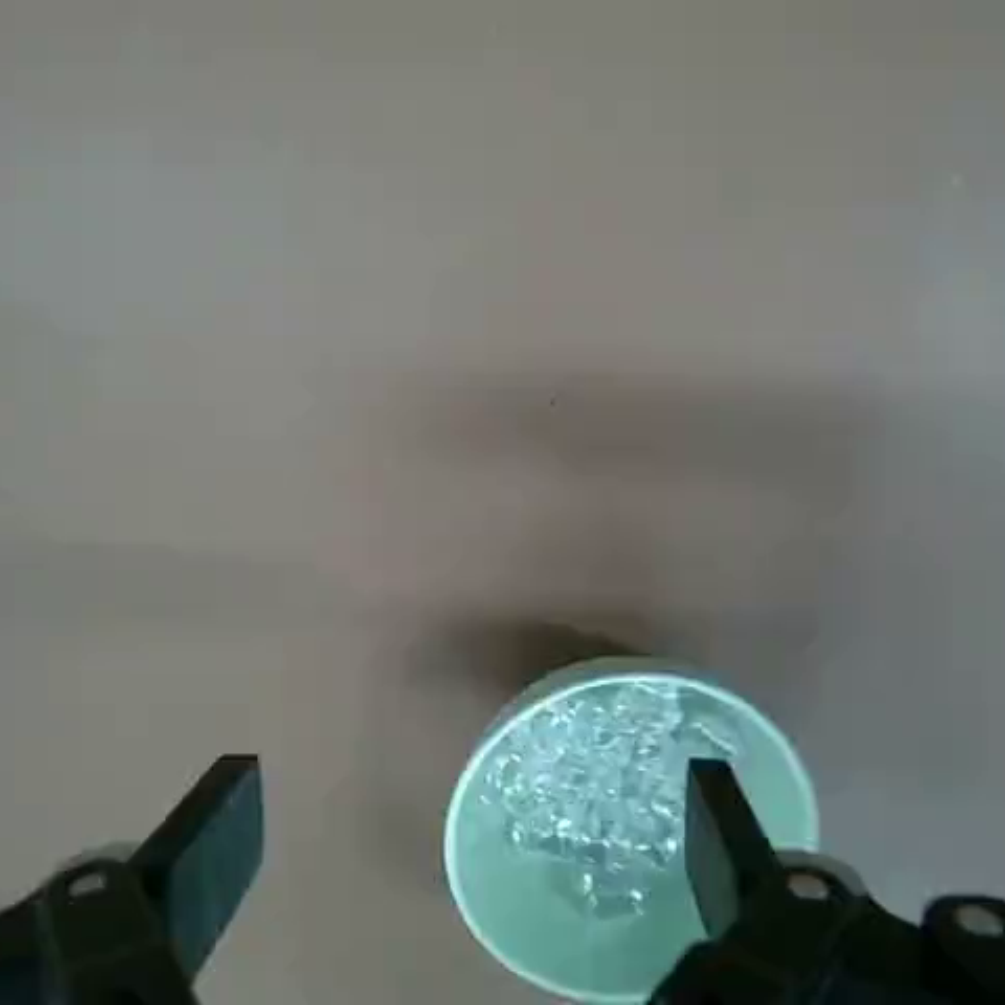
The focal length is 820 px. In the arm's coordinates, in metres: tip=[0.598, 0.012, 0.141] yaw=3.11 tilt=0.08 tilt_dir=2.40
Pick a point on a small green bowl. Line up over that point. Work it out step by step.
Small green bowl: at (624, 842)
Going straight down, the gripper lands at: (482, 584)
Offset right in the image ~ 0.050 m
Offset up in the image ~ -0.088 m
Image right, in the arm's axes = (cos(yaw), sin(yaw)) = (cos(3.11), sin(3.11)) = (-1.000, 0.032)
Image up, in the arm's axes = (-sin(yaw), cos(yaw)) = (-0.032, -1.000)
Move = offset right * image right + offset up * image up = 0.050 * (-1.000, 0.032) + (-0.088) * (-0.032, -1.000) = (-0.047, 0.090) m
Goal = tip + move = (0.598, 0.012) + (-0.047, 0.090) = (0.551, 0.102) m
Distance to move = sqrt((-0.047)**2 + 0.090**2) = 0.102 m
Already lined up (within 0.02 m)? 0.102 >= 0.02, so no
